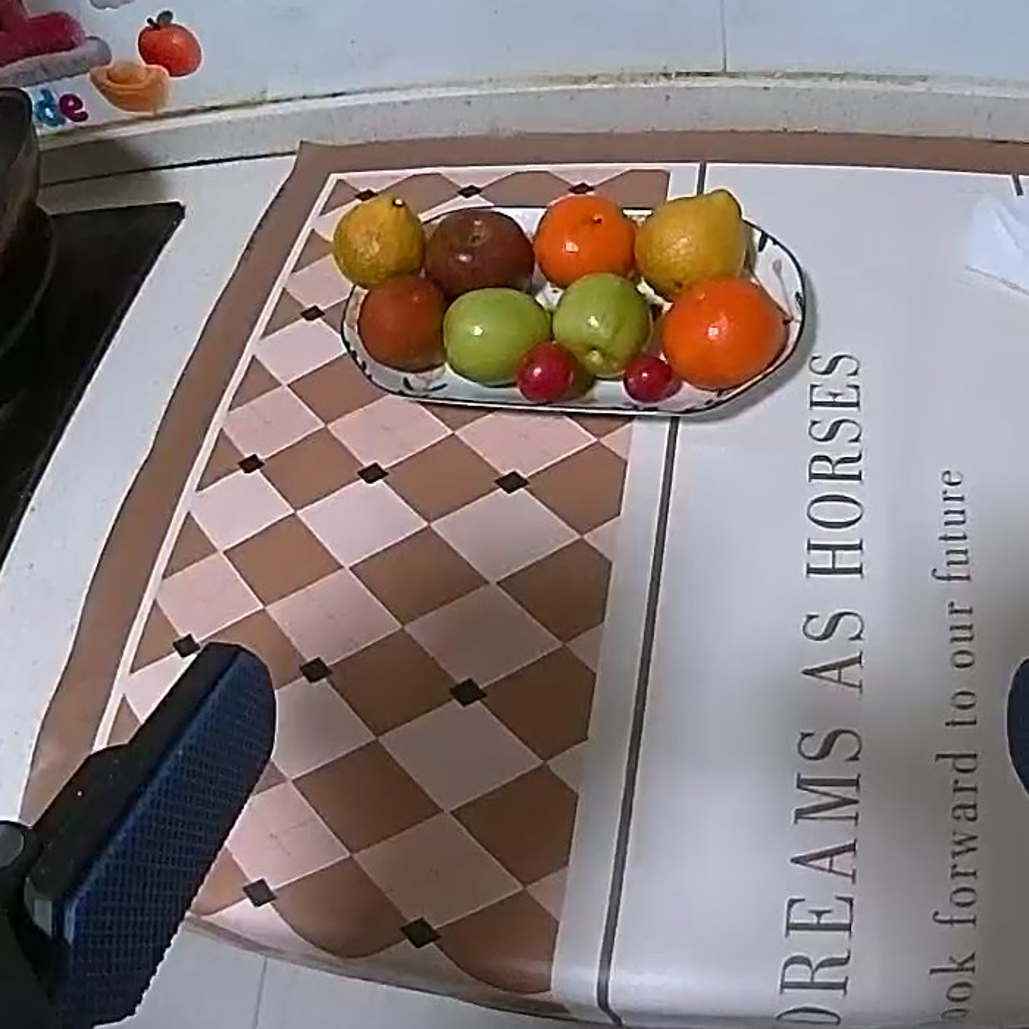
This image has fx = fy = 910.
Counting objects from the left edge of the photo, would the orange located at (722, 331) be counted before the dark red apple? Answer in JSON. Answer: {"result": "no"}
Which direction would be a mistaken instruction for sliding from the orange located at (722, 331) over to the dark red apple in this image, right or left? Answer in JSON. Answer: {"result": "right"}
